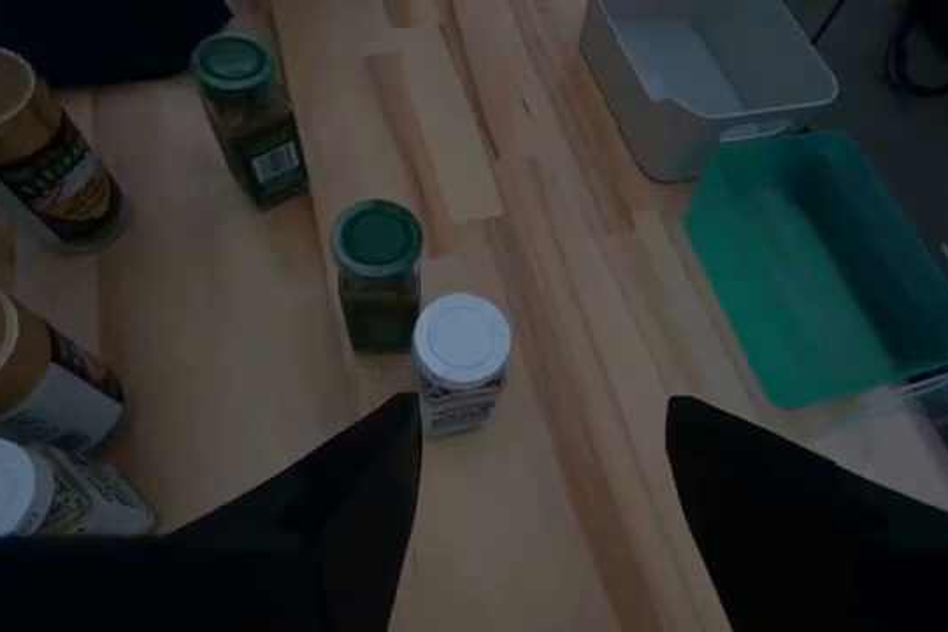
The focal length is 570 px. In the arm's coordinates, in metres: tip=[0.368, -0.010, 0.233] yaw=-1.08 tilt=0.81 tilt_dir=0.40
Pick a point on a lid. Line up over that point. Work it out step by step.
Lid: at (462, 334)
Spot straight below the gripper: (471, 535)
Gap right in the picture: about -0.013 m
Gap up in the picture: about 0.077 m
Picture right, in the arm's axes = (cos(yaw), sin(yaw)) = (cos(-1.08), sin(-1.08)) = (0.471, -0.882)
Picture up, in the arm's axes = (-sin(yaw), cos(yaw)) = (0.882, 0.471)
Move = gap right * picture right + gap up * picture up = -0.013 * (0.471, -0.882) + 0.077 * (0.882, 0.471) = (0.062, 0.048) m
New position = tip + move = (0.368, -0.010) + (0.062, 0.048) = (0.430, 0.038) m
Length of the move = sqrt(0.062^2 + 0.048^2) = 0.078 m
Lined up already (within 0.02 m)? 0.078 >= 0.02, so no
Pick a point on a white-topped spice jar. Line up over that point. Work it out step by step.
White-topped spice jar: at (13, 490)
Spot straight below the gripper: (471, 535)
Gap right in the picture: about -0.178 m
Gap up in the picture: about 0.002 m
Picture right, in the arm's axes = (cos(yaw), sin(yaw)) = (cos(-1.08), sin(-1.08)) = (0.471, -0.882)
Picture up, in the arm's axes = (-sin(yaw), cos(yaw)) = (0.882, 0.471)
Move = gap right * picture right + gap up * picture up = -0.178 * (0.471, -0.882) + 0.002 * (0.882, 0.471) = (-0.082, 0.158) m
New position = tip + move = (0.368, -0.010) + (-0.082, 0.158) = (0.286, 0.148) m
Length of the move = sqrt((-0.082)^2 + 0.158^2) = 0.178 m
Lined up already (within 0.02 m)? 0.178 >= 0.02, so no
